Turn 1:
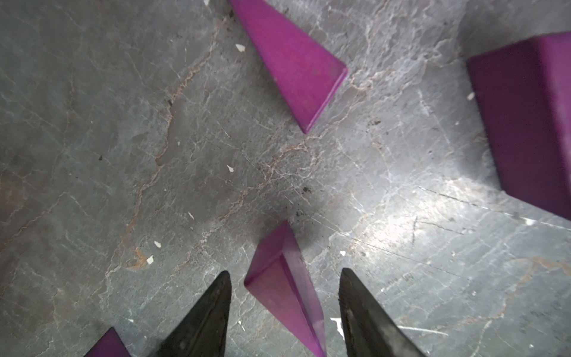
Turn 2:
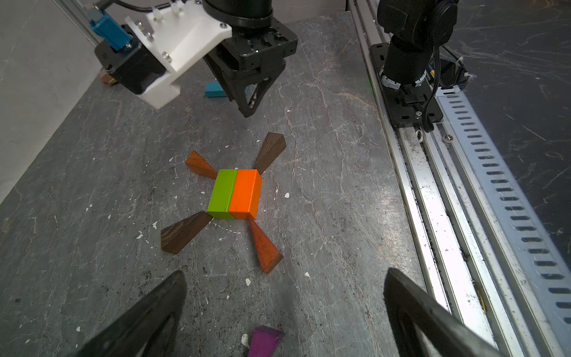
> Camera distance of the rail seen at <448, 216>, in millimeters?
245
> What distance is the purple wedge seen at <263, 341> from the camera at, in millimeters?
185
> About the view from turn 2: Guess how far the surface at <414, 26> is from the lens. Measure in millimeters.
243
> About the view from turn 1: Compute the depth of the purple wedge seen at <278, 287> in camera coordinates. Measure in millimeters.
89
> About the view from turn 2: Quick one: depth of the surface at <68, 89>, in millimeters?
508
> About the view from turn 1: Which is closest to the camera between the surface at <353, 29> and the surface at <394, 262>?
surface at <353, 29>
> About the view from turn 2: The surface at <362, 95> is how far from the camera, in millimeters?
355
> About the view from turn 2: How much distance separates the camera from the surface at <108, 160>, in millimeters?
383
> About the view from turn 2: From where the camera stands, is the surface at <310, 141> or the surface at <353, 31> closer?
surface at <310, 141>
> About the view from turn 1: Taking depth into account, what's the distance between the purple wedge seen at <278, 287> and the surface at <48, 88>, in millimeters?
160
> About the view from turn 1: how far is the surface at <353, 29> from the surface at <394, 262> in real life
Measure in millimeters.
113
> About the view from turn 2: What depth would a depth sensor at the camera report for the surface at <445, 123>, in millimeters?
296
